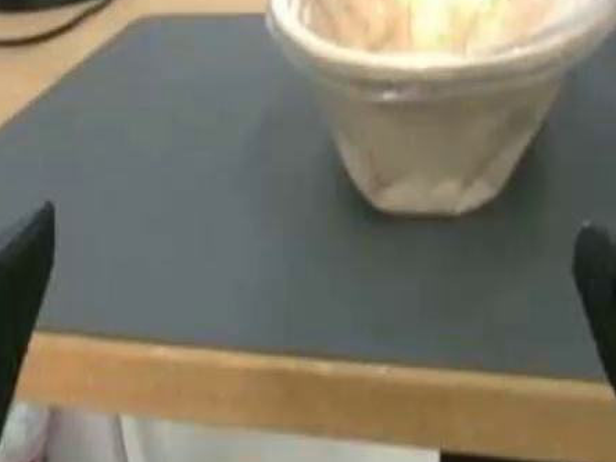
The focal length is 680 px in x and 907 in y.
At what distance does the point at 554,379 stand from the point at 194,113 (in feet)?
0.84

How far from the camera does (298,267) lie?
0.28m

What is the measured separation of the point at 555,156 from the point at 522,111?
0.293 ft

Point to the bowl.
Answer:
(444, 52)

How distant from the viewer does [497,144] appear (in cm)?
26.7

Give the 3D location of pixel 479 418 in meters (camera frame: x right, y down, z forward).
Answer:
(0.057, 0.047, 0.229)

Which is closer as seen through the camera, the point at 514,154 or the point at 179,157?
the point at 514,154

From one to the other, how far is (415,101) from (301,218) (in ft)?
0.30

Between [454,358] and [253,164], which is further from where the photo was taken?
[253,164]

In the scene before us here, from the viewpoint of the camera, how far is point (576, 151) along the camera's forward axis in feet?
1.12

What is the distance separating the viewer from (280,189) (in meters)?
0.33

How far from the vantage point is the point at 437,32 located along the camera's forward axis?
375 mm

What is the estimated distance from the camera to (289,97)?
419 millimetres

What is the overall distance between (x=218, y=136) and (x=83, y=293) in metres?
0.13

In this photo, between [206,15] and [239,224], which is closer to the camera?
[239,224]

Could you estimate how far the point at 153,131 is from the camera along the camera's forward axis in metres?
0.39

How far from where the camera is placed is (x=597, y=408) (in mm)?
219

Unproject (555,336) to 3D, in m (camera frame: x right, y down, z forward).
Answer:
(0.084, 0.027, 0.237)
